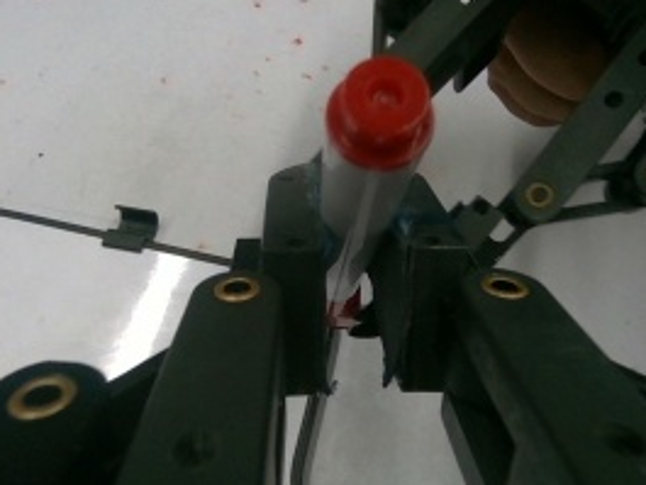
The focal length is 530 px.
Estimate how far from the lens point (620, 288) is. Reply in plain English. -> Approximately 206 millimeters.
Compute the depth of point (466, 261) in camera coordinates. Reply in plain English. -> Somewhere near 85 millimeters.
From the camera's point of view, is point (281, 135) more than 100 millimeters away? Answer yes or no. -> Yes
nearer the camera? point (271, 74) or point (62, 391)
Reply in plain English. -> Point (62, 391) sits closer.
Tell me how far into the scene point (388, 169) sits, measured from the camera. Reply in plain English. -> About 71 millimeters from the camera.
